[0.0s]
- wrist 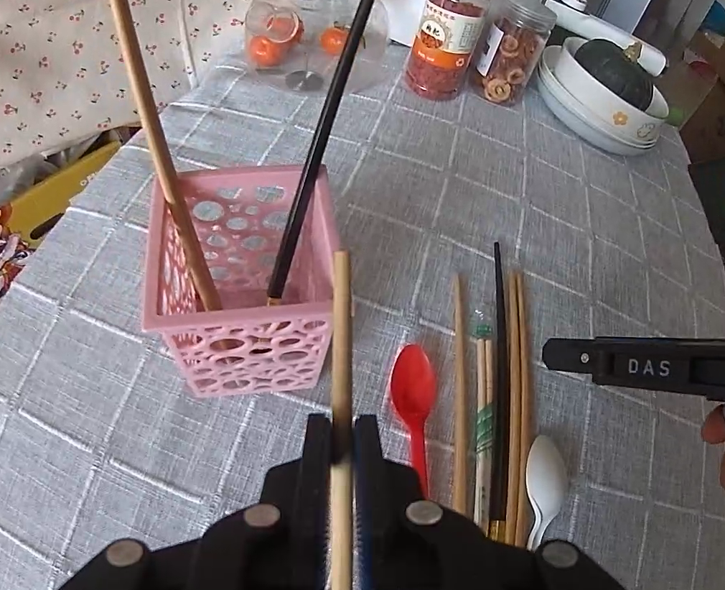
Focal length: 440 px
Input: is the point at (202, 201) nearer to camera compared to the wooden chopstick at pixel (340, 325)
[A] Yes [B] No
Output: B
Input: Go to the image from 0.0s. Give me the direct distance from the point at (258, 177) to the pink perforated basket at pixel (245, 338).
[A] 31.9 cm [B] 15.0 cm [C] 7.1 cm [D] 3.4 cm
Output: C
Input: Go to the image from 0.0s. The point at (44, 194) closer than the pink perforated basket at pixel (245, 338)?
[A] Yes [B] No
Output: B
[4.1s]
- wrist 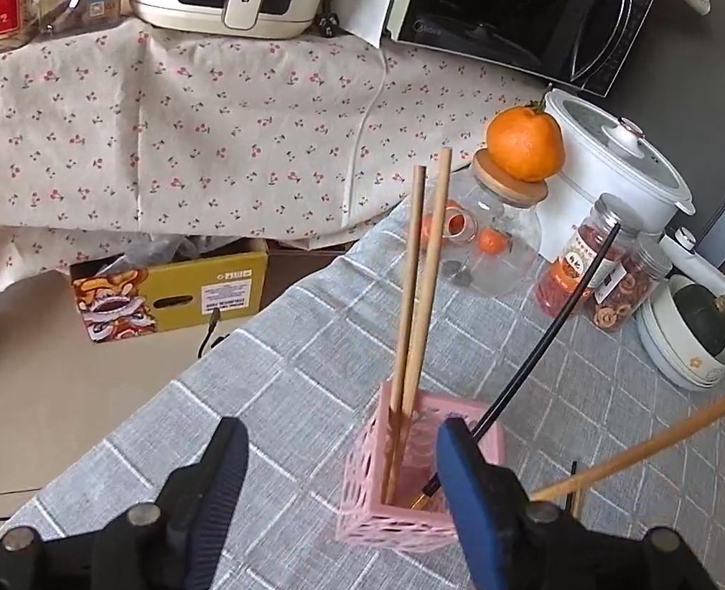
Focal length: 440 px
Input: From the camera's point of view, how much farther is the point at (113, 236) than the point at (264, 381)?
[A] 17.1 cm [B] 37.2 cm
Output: A
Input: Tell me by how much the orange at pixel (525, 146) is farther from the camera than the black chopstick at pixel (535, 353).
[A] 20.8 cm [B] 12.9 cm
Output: B
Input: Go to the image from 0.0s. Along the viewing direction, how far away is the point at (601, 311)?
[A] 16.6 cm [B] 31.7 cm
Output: B
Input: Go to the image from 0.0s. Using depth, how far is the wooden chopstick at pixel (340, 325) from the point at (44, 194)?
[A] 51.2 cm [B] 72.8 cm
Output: A
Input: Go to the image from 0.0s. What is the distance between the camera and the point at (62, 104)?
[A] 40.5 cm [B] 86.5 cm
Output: A
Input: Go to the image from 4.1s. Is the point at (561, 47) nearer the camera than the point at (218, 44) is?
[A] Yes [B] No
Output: B
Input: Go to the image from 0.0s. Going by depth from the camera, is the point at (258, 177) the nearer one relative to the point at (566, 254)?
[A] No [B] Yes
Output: B
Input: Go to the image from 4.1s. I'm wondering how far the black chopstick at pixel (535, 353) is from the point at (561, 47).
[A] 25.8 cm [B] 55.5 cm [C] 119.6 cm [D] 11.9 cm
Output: B
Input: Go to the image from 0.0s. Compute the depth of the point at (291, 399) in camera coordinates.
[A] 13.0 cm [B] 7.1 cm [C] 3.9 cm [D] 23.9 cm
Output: D
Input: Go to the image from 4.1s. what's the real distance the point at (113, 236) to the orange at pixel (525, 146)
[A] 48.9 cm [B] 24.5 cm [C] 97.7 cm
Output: A
